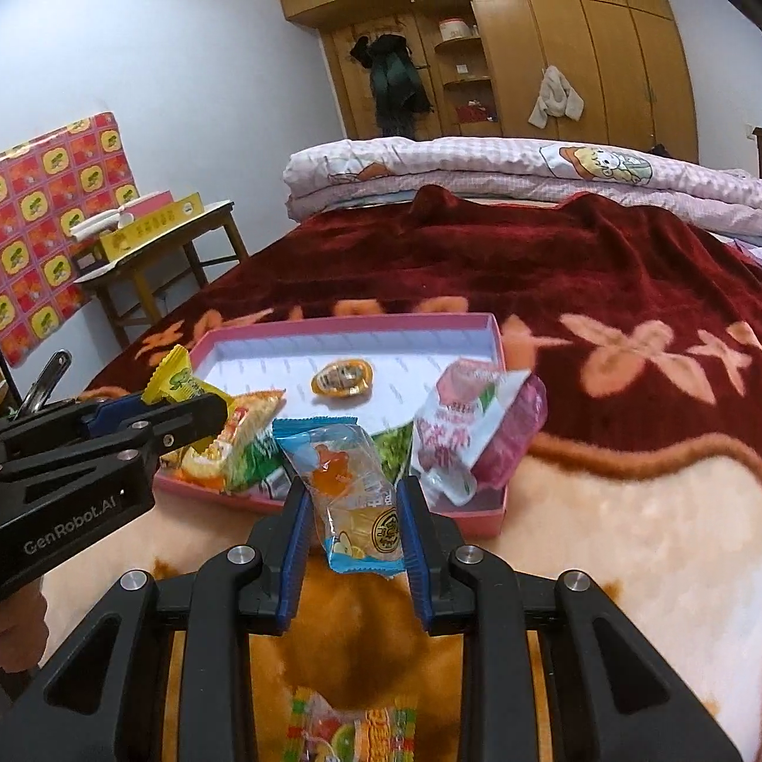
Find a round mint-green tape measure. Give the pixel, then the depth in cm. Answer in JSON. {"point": null, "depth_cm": null}
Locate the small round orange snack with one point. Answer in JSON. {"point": [343, 377]}
